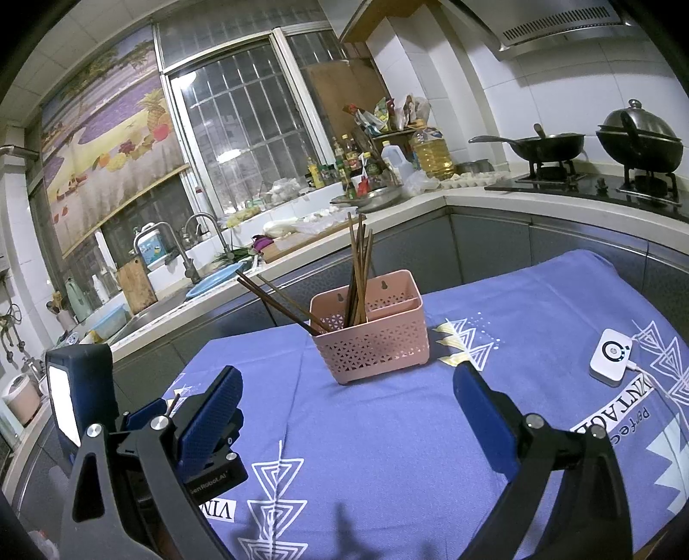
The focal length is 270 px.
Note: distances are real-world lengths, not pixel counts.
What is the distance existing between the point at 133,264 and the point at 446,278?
1529 mm

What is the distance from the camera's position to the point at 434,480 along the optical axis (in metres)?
0.227

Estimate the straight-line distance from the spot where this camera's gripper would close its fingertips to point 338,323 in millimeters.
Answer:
321

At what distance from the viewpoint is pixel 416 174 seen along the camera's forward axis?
3.346ft

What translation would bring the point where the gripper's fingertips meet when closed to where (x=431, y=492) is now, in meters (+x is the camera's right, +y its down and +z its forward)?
(0.089, 0.174, 0.085)

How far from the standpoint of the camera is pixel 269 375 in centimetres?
49.2

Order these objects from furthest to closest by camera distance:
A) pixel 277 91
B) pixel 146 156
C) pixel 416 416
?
pixel 277 91 > pixel 146 156 > pixel 416 416

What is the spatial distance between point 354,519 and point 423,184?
1.129 meters

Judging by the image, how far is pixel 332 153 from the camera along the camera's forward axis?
4.309 ft

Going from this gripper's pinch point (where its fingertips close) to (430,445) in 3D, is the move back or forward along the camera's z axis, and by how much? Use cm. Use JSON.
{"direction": "forward", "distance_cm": 13.8}

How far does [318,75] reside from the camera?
1142mm

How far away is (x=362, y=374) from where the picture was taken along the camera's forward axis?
1.300 feet

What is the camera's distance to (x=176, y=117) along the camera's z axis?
977 millimetres

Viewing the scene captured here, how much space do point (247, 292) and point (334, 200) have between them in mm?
703

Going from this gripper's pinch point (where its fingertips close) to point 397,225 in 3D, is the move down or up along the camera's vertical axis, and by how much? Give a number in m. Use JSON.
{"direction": "up", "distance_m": 0.278}

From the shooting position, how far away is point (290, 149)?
1379mm

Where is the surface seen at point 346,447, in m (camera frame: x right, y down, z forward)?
(-0.001, 0.198, 0.303)

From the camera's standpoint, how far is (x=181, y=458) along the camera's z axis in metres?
0.060

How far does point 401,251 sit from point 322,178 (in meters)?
0.670

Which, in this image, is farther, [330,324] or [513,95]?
[513,95]

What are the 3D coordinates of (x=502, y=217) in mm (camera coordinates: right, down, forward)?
(482, -241, 699)

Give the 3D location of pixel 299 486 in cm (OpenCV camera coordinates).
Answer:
(-6.0, 24.1, 26.7)

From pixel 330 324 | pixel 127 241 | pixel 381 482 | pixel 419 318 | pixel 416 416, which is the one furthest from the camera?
pixel 127 241

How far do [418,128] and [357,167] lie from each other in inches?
16.14

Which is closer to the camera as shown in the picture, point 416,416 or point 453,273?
point 416,416

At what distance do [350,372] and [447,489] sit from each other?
0.744 ft

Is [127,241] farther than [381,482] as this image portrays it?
Yes
